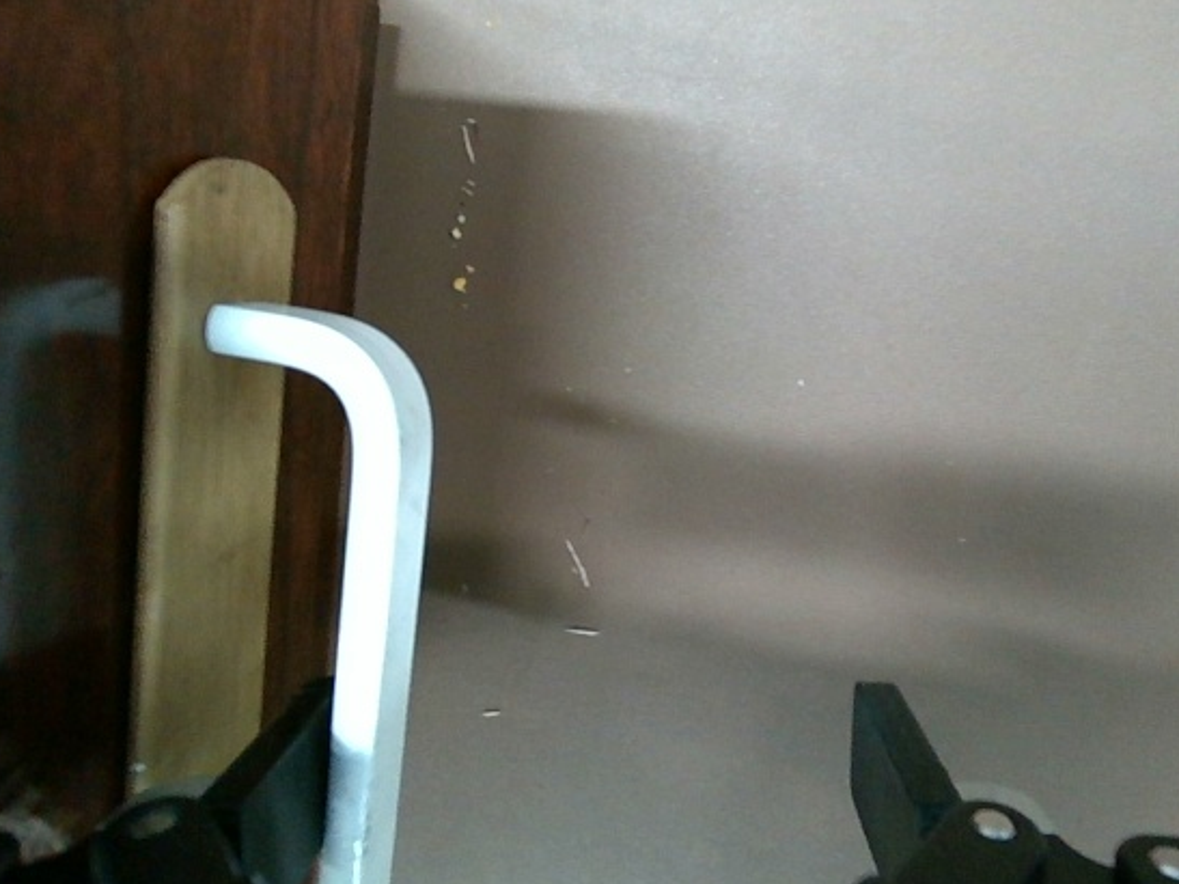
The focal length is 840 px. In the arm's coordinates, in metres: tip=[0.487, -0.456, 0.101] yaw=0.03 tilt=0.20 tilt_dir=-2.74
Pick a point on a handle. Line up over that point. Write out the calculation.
Handle: at (386, 570)
Where the gripper would land: (693, 523)
Offset right in the picture ~ -0.025 m
Offset up in the picture ~ 0.040 m (measured in the arm's xy plane; from this camera angle, the point appears below the landing spot)
Picture right, in the arm's axes = (cos(yaw), sin(yaw)) = (cos(0.03), sin(0.03)) = (1.000, 0.030)
Picture up, in the arm's axes = (-sin(yaw), cos(yaw)) = (-0.030, 1.000)
Move = offset right * picture right + offset up * picture up = -0.025 * (1.000, 0.030) + 0.040 * (-0.030, 1.000) = (-0.026, 0.039) m
Goal = tip + move = (0.487, -0.456) + (-0.026, 0.039) = (0.461, -0.417) m
Length of the move = sqrt((-0.026)**2 + 0.039**2) = 0.047 m
Lined up before the move (within 0.02 m)? 0.047 >= 0.02, so no
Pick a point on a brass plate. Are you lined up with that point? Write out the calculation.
Brass plate: at (203, 505)
Where the gripper would land: (693, 523)
Offset right in the picture ~ -0.066 m
Offset up in the picture ~ 0.045 m
Picture right, in the arm's axes = (cos(yaw), sin(yaw)) = (cos(0.03), sin(0.03)) = (1.000, 0.030)
Picture up, in the arm's axes = (-sin(yaw), cos(yaw)) = (-0.030, 1.000)
Move = offset right * picture right + offset up * picture up = -0.066 * (1.000, 0.030) + 0.045 * (-0.030, 1.000) = (-0.067, 0.043) m
Goal = tip + move = (0.487, -0.456) + (-0.067, 0.043) = (0.420, -0.413) m
Length of the move = sqrt((-0.067)**2 + 0.043**2) = 0.080 m
Lined up (within 0.02 m)? 0.080 >= 0.02, so no
